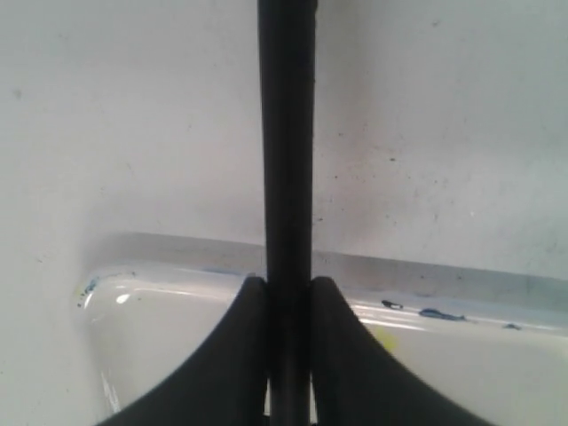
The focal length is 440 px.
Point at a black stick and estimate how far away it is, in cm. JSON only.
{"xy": [287, 21], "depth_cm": 9.1}
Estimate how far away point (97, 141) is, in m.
0.149
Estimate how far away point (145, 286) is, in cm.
16.5
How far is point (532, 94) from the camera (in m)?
0.111
